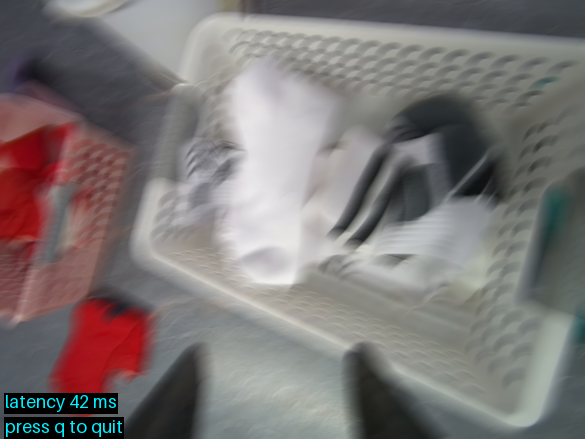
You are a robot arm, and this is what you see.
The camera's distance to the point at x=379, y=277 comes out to twenty-two centimetres.
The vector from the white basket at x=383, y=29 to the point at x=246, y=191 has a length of fifteen centimetres.
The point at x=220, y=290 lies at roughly twenty centimetres from the camera.
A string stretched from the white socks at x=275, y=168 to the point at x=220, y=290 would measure ten centimetres.
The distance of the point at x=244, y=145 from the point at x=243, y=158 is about one centimetre.
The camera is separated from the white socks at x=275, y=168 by twenty-one centimetres.
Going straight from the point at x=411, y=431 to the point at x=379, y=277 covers sixteen centimetres.
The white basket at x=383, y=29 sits eighteen centimetres from the camera.
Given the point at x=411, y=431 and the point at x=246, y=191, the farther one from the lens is the point at x=246, y=191.
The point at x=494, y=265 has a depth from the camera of twenty-one centimetres.
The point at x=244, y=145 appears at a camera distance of twenty-one centimetres.
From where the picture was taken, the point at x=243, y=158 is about twenty-one centimetres away.
